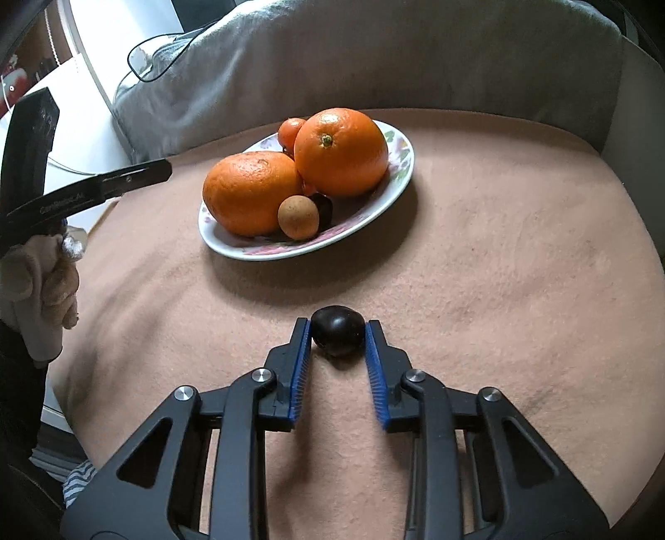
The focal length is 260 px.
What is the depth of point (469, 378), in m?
0.101
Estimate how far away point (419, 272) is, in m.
0.142
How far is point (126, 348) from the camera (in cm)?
15.8
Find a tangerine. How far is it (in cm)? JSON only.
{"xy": [340, 148], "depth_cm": 13.5}
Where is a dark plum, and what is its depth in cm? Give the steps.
Pixel: (338, 327)
Edge pixels: (337, 305), (337, 357)
Apparent size = 357 − 305 = 52 px
True size ≈ 2.5 cm
Depth = focal length × true size ÷ apparent size = 260 × 2.5 ÷ 52 = 12.5 cm
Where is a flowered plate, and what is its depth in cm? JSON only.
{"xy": [213, 237], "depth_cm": 17.0}
